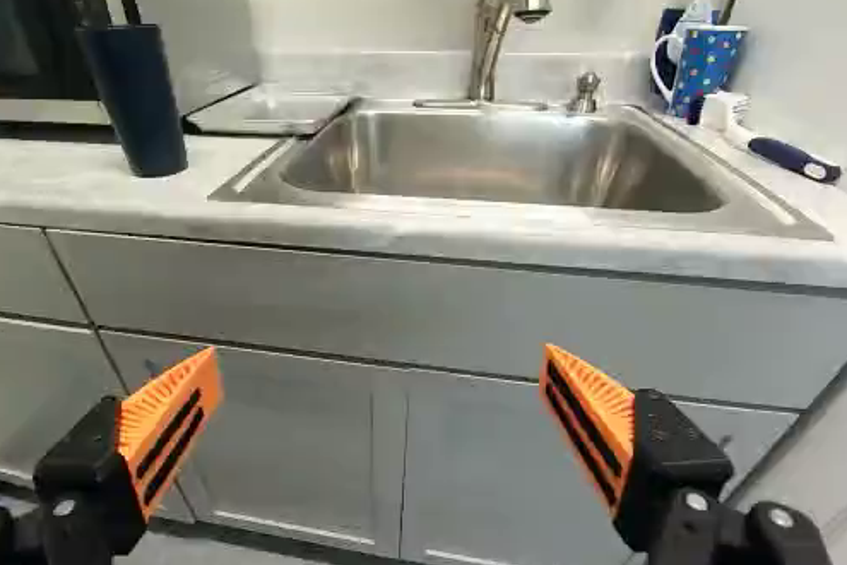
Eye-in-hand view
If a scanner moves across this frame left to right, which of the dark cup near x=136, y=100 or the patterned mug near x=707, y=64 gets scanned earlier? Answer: the dark cup
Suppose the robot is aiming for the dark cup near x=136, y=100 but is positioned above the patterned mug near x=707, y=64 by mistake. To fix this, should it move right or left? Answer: left
